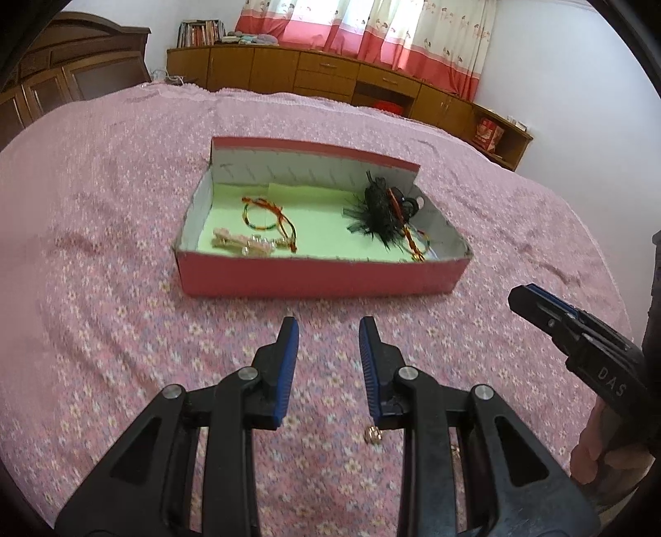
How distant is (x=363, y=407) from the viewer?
0.159m

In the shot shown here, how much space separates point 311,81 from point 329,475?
2.255m

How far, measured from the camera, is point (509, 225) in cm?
40.5

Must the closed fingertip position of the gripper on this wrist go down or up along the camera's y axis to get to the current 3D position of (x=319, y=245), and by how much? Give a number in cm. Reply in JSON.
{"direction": "up", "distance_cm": 5.4}

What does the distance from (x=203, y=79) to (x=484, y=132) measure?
2.362 meters

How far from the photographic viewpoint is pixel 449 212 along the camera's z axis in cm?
38.0

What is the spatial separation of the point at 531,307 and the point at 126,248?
33.3 centimetres

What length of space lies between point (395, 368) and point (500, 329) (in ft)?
0.755

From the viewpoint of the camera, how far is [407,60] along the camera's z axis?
1841mm

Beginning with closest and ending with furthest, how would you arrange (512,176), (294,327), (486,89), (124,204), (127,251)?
1. (294,327)
2. (127,251)
3. (124,204)
4. (512,176)
5. (486,89)

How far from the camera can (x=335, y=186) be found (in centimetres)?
31.7

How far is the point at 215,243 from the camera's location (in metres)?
0.233

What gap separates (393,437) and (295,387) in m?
0.080

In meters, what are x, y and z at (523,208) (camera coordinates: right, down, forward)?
(0.460, -0.130, 0.453)

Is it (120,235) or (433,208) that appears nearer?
(120,235)

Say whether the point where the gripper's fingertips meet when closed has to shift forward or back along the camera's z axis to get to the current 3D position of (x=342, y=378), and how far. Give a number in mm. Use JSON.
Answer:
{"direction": "forward", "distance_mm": 42}

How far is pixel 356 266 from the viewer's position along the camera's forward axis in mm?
189

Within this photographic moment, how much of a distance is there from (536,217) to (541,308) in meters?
0.518

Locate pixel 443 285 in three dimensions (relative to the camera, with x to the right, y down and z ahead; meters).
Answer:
(0.121, 0.022, 0.243)

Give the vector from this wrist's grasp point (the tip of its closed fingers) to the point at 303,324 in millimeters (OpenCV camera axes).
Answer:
(-18, 13, 68)

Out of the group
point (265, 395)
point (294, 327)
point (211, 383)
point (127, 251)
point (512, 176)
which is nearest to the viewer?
point (265, 395)

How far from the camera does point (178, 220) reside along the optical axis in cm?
23.3

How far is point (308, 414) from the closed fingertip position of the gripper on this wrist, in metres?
0.070

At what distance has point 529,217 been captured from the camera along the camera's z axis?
44.1 cm

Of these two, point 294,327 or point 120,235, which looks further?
point 120,235

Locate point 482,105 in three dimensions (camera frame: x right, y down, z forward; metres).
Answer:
(1.631, -1.658, 1.889)

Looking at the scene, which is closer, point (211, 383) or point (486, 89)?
point (211, 383)
